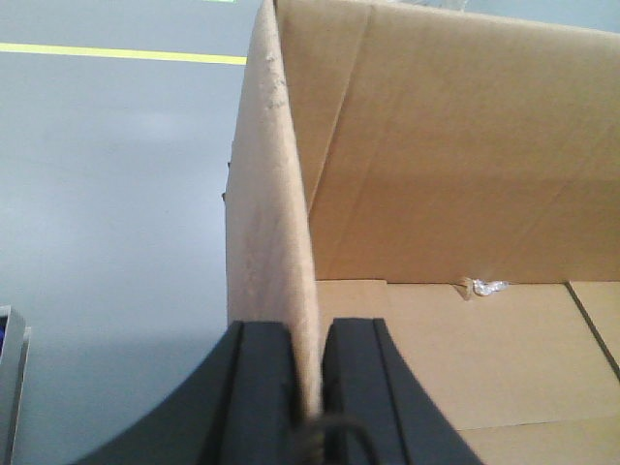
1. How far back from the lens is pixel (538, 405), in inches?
13.4 inches
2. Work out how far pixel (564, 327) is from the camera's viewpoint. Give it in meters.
0.397 meters
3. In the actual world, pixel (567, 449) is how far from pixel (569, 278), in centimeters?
14.5 centimeters
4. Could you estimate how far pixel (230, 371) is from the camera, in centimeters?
8.6 centimeters
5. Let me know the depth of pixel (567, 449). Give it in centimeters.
32.3 centimeters
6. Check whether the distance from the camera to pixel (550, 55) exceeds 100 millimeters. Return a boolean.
true
